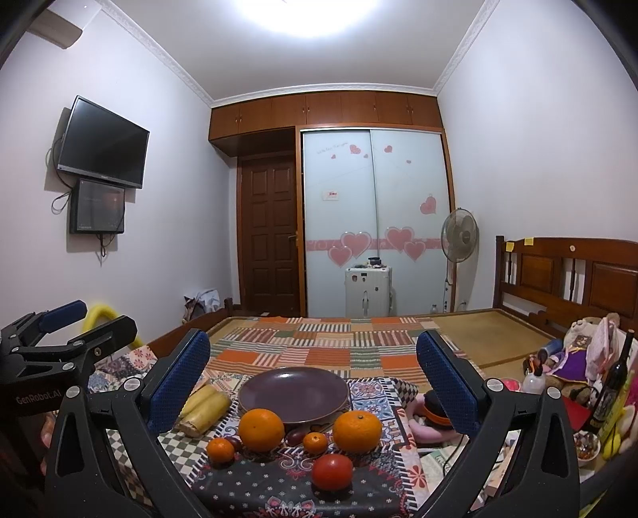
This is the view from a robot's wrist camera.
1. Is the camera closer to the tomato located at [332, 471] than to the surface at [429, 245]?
Yes.
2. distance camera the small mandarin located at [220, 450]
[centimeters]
Around 22.8 cm.
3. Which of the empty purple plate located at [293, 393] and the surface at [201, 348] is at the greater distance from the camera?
The more distant is the empty purple plate located at [293, 393].
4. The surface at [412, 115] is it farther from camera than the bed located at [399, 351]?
Yes.
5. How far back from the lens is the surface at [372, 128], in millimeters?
Depth: 2161 mm.
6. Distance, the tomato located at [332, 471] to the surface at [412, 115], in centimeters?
It comes to 279.6 cm.
